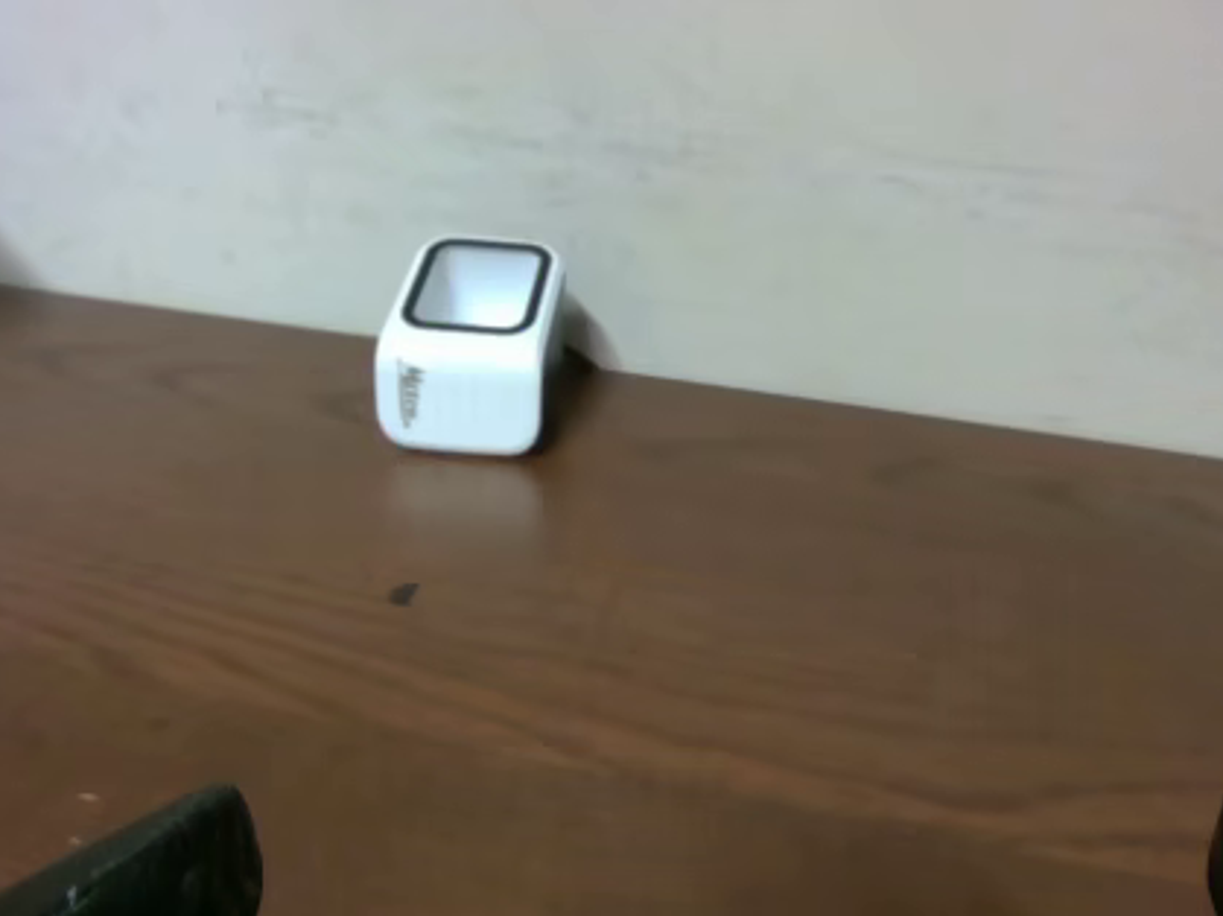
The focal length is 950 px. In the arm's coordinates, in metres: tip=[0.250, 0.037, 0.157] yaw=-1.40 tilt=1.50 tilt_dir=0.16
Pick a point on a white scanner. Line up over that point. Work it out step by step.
White scanner: pixel (468, 351)
Spot straight below the gripper: below the image
Offset right in the image ≈ -0.126 m
Offset up in the image ≈ 0.399 m
Image right, in the arm's axes = (cos(yaw), sin(yaw)) = (cos(-1.40), sin(-1.40)) = (0.170, -0.985)
Image up, in the arm's axes = (-sin(yaw), cos(yaw)) = (0.985, 0.170)
Move = offset right × image right + offset up × image up = -0.126 × (0.170, -0.985) + 0.399 × (0.985, 0.170) = (0.372, 0.192) m
Goal = tip + move = (0.250, 0.037) + (0.372, 0.192) = (0.622, 0.229) m
Length of the move = √(0.372² + 0.192²) = 0.419 m
Lined up to begin with (within 0.02 m)? 0.419 ≥ 0.02, so no
